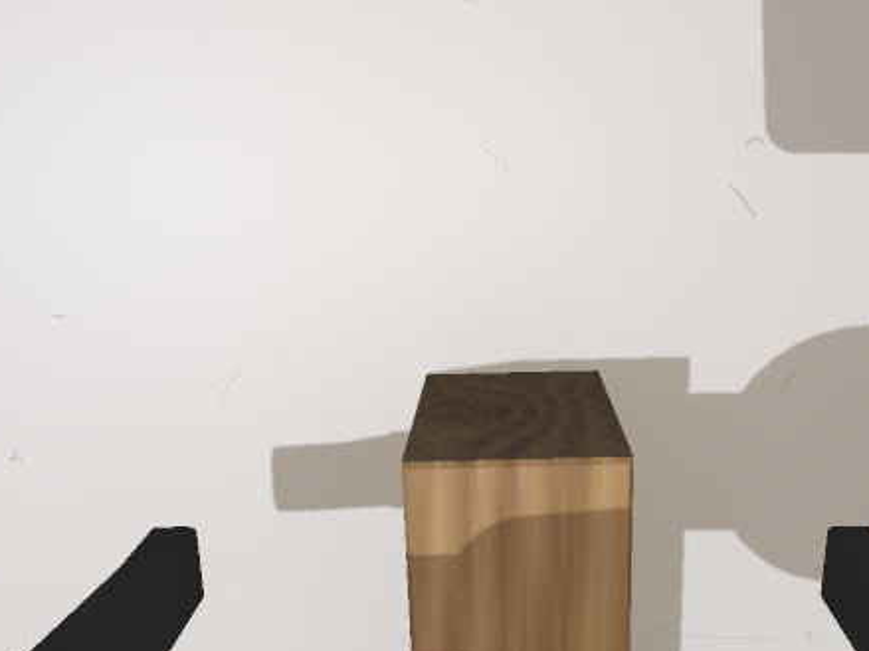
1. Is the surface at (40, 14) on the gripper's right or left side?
Left.
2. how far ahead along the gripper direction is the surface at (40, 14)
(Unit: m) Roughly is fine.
Approx. 0.03 m.
